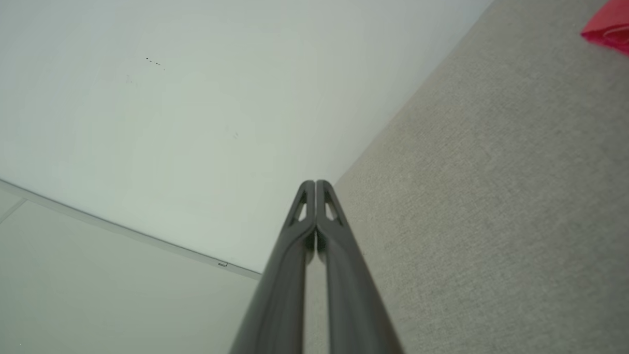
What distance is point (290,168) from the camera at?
Point (290,168) appears at a camera distance of 29.8in.
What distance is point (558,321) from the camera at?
Point (558,321) appears at a camera distance of 5.3in.
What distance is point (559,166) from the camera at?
Point (559,166) appears at a camera distance of 6.4in.
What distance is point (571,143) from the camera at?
Point (571,143) appears at a camera distance of 6.3in.
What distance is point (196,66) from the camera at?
Point (196,66) appears at a camera distance of 23.6in.
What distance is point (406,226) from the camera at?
Point (406,226) appears at a camera distance of 10.6in.
